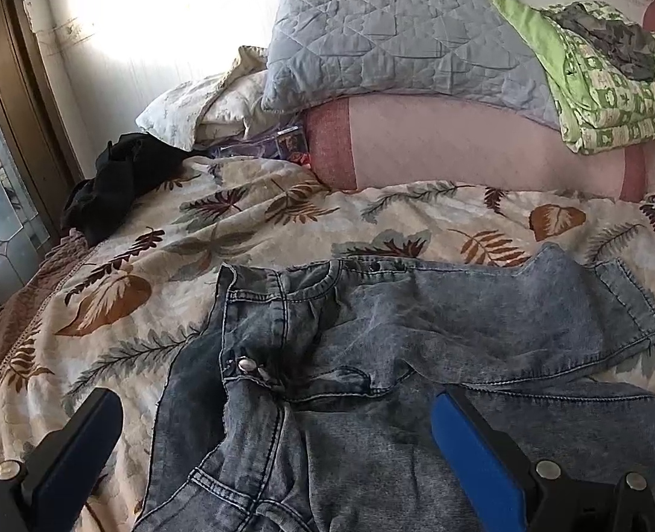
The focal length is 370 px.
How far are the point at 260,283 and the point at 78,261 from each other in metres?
0.419

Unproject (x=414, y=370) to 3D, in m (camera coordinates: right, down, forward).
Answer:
(0.083, 0.095, 0.326)

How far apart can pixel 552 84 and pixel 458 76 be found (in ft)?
0.631

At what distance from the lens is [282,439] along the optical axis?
26.1 cm

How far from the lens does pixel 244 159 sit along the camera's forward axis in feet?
2.420

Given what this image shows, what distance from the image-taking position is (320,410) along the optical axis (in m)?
0.300

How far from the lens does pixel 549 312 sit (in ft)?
1.262

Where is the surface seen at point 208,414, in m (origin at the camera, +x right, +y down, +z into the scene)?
(-0.107, 0.137, 0.306)

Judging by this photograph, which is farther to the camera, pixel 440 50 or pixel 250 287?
pixel 440 50

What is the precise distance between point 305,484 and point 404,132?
634 mm

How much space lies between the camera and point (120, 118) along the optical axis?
101.6 centimetres

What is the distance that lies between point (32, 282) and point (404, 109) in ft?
2.592

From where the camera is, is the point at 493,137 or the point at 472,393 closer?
the point at 472,393

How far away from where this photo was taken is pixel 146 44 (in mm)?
860

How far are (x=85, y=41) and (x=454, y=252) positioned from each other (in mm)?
1230

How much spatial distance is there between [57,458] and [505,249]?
1.855 feet

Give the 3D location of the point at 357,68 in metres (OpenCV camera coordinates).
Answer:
(0.066, -0.372, 0.626)

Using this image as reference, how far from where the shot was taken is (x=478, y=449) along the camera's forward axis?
82 millimetres

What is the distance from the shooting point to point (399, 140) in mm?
687

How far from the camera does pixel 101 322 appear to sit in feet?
1.403

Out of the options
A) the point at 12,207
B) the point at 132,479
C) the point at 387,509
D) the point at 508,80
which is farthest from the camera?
the point at 12,207

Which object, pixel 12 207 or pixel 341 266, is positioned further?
pixel 12 207

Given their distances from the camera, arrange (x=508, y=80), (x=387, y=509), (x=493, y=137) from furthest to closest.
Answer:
(x=493, y=137), (x=508, y=80), (x=387, y=509)
